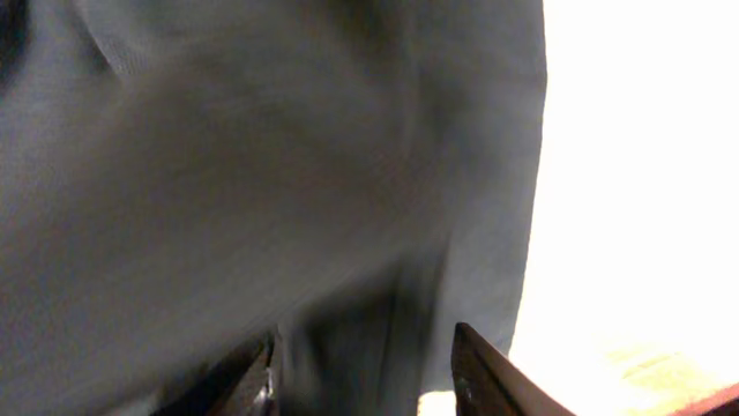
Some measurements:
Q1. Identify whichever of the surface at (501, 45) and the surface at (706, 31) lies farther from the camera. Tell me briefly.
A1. The surface at (706, 31) sits farther back.

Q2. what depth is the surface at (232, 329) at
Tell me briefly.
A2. I'd say 16.5 centimeters.

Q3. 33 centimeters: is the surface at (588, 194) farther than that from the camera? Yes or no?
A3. no

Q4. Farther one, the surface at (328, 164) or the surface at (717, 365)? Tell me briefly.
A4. The surface at (717, 365) is more distant.

